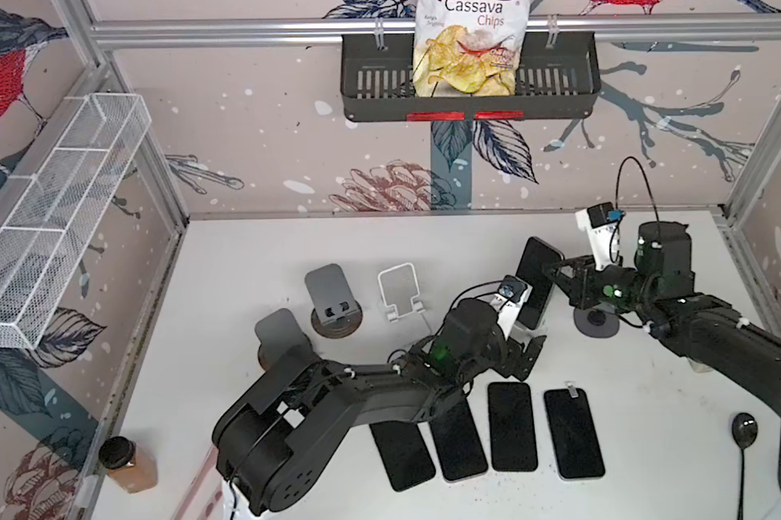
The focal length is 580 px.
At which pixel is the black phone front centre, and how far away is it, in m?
(570, 419), 0.976 m
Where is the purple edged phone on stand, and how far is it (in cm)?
(460, 452), 90.2 cm
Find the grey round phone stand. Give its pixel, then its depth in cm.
(599, 327), 105.8 cm
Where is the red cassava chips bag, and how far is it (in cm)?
(467, 42), 88.0 cm
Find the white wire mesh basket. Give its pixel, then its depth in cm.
(5, 293), 71.5 cm
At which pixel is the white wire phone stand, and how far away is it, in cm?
(399, 286), 99.7 cm
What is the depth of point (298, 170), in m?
1.195
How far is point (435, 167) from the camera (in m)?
1.210
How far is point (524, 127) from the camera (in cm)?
112.8
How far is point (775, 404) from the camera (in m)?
0.542
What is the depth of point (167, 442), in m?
0.921
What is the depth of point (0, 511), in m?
0.766
